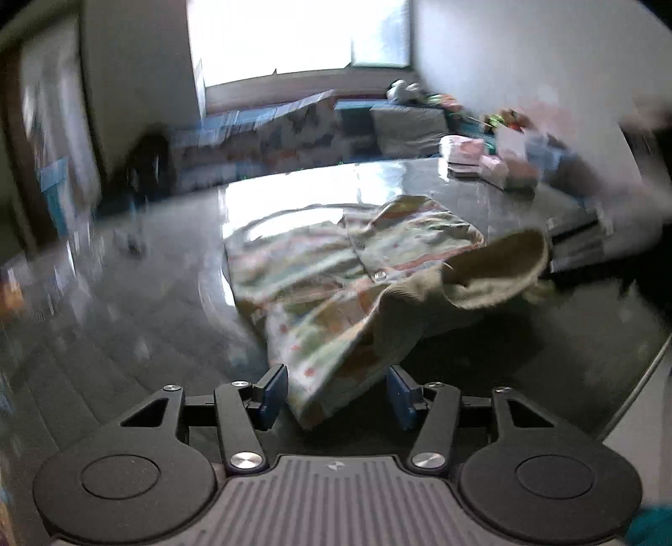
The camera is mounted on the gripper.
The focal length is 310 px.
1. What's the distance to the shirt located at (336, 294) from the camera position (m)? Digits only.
0.300
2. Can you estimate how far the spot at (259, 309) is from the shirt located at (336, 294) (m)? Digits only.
0.075
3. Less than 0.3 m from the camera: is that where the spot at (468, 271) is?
Yes.
